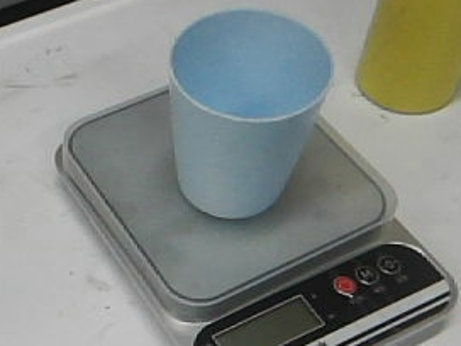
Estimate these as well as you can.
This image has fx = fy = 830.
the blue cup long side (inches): 3.9
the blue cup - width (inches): 2.6
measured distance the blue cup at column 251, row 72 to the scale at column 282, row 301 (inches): 4.6
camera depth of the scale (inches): 16.7
